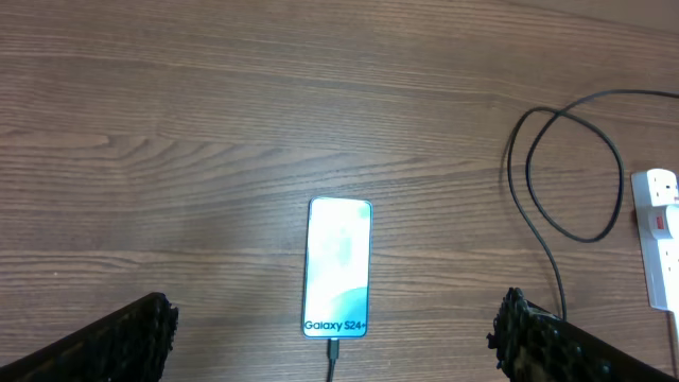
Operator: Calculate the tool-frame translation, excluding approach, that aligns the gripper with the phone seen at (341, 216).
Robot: 0.1 cm to the right, 13.5 cm down
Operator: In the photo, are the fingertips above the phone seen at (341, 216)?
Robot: no
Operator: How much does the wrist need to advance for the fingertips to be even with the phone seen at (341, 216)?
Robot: 28.5 cm
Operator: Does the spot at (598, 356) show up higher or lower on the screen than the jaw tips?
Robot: lower
